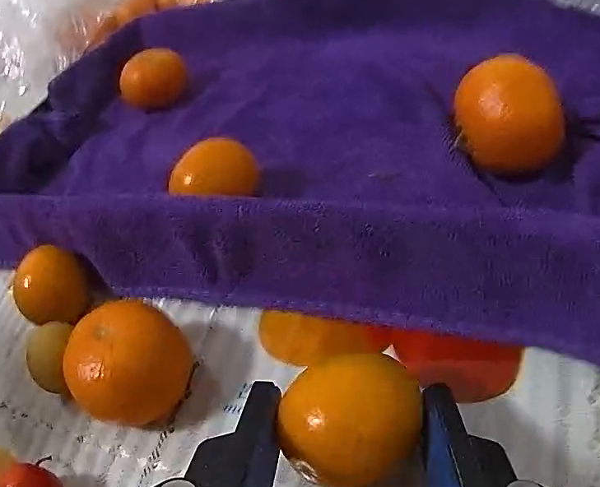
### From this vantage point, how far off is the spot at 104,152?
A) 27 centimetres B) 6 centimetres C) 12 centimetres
A

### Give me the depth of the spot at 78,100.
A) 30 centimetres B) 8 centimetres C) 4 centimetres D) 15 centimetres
A

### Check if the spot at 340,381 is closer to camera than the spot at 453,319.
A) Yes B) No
A

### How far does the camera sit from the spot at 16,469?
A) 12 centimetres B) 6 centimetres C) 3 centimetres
A

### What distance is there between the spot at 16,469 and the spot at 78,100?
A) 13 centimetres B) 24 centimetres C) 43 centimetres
B

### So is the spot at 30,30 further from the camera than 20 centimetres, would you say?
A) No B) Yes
B

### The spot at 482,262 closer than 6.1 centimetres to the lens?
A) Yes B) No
B

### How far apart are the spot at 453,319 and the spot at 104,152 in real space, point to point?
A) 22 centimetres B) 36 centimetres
A

